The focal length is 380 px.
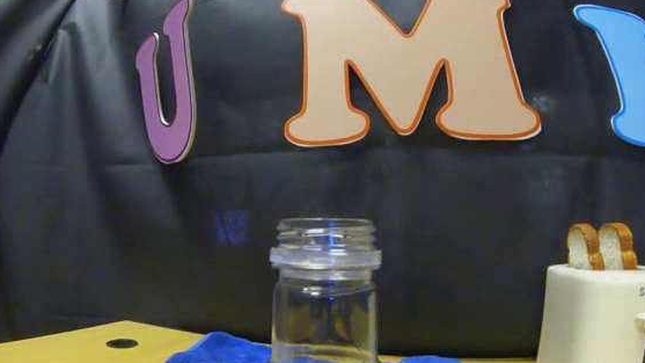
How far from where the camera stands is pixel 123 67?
0.674 m

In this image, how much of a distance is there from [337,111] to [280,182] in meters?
0.145

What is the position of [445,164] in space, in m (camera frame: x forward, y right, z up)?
(0.478, 0.163, 0.030)

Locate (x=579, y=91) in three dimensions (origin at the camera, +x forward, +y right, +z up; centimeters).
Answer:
(42.7, 36.1, 16.7)

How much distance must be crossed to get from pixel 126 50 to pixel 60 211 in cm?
41.2

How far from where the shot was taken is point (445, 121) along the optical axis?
480 mm

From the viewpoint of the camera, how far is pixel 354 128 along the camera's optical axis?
1.693ft

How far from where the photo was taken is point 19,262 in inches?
22.39

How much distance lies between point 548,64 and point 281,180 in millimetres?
446

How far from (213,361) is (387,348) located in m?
0.258

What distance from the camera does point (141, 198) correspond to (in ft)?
2.051

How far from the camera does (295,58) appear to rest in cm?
55.9

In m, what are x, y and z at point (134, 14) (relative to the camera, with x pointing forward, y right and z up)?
(0.699, -0.422, 0.459)

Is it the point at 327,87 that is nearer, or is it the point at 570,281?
the point at 570,281

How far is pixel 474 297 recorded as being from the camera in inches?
17.71

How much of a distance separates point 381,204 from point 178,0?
2.118 ft

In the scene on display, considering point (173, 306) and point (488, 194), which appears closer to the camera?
point (488, 194)

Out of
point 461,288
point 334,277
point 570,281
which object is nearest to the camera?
point 334,277

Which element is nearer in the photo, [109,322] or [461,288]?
[461,288]

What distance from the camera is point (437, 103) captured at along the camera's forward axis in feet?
1.596

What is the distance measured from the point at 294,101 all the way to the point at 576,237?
0.435 metres

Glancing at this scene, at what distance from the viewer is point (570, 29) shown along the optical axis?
0.439 metres

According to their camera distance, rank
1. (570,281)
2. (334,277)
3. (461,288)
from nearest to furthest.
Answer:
1. (334,277)
2. (570,281)
3. (461,288)
